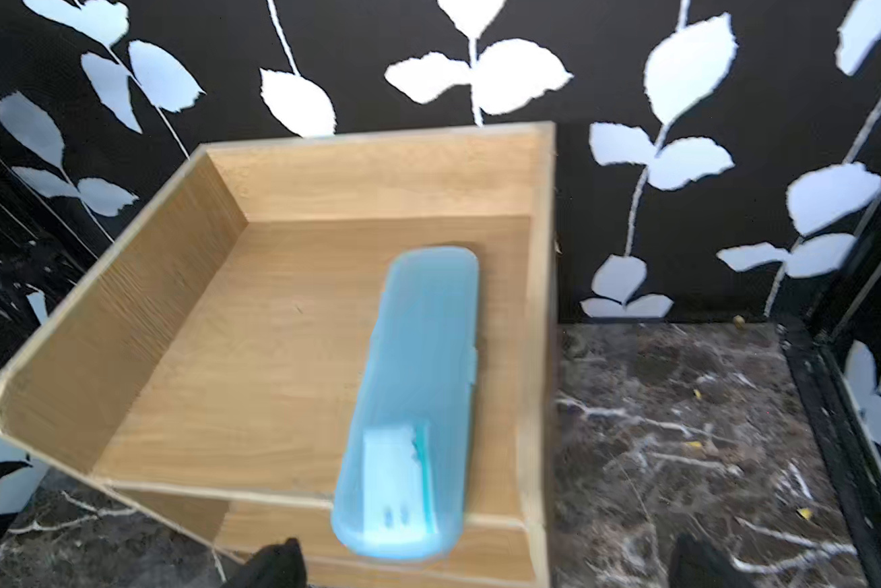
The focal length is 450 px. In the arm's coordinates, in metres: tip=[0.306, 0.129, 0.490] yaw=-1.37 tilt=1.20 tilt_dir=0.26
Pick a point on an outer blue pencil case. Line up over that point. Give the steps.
Outer blue pencil case: pixel (399, 494)
Going straight down, the gripper lands: below the picture
Offset right in the picture ≈ -0.068 m
Offset up in the picture ≈ 0.066 m
Picture right, in the arm's axes = (cos(yaw), sin(yaw)) = (cos(-1.37), sin(-1.37)) = (0.199, -0.980)
Picture up, in the arm's axes = (-sin(yaw), cos(yaw)) = (0.980, 0.199)
Move = offset right * picture right + offset up * picture up = -0.068 * (0.199, -0.980) + 0.066 * (0.980, 0.199) = (0.051, 0.080) m
Target = tip + move = (0.306, 0.129) + (0.051, 0.080) = (0.357, 0.209) m
Distance to move = sqrt(0.051^2 + 0.080^2) = 0.095 m
Already lined up (within 0.02 m)? 0.095 >= 0.02, so no
